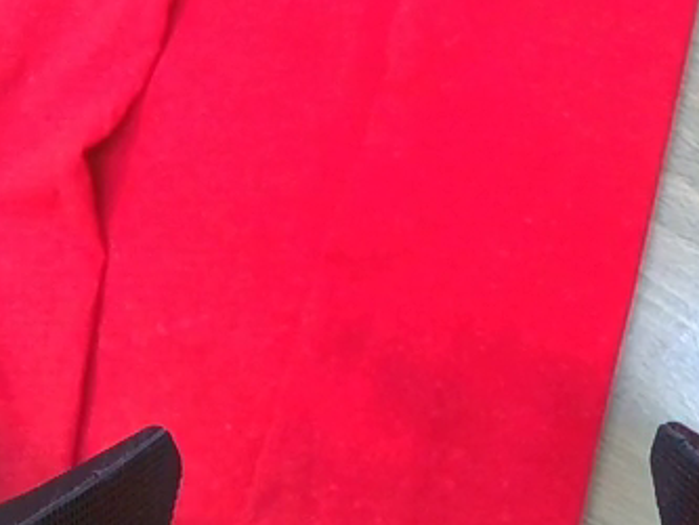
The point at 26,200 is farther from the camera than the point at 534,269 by 6.3 centimeters.
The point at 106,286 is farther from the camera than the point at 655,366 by 6.7 centimeters.
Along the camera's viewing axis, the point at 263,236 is 30.6 centimeters out.
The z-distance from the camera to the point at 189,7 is 32.8 centimeters.
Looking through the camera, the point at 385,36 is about 30.0 centimeters away.
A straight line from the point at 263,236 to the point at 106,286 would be 6.6 centimeters long.
